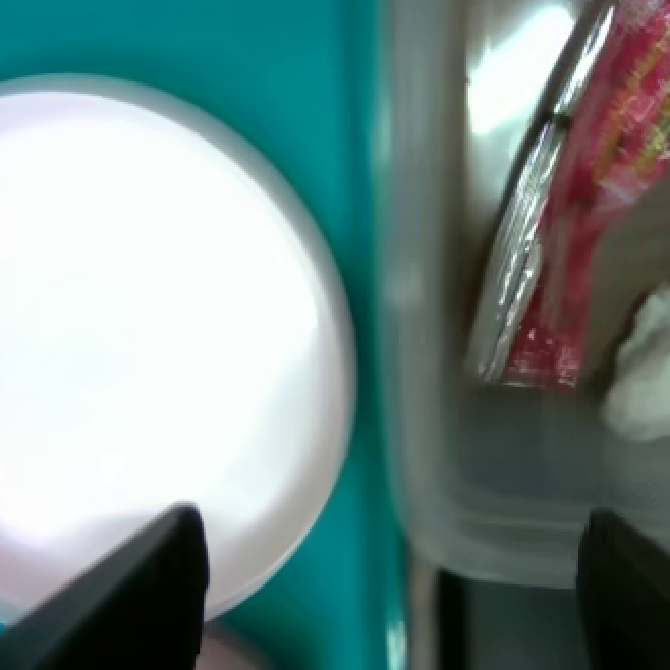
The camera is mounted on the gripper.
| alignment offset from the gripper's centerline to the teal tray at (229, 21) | left: 5.2 cm, then up: 6.5 cm |
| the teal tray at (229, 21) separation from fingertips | 17.7 cm |
